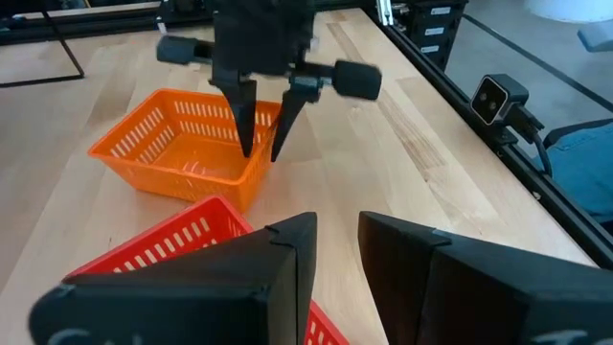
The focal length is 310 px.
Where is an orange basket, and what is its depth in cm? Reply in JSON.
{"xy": [170, 148], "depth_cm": 36.4}
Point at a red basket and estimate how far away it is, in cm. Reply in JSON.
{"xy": [209, 223], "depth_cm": 23.9}
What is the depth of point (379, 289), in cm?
9.0
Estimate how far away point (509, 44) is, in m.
2.500
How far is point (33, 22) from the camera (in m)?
0.615
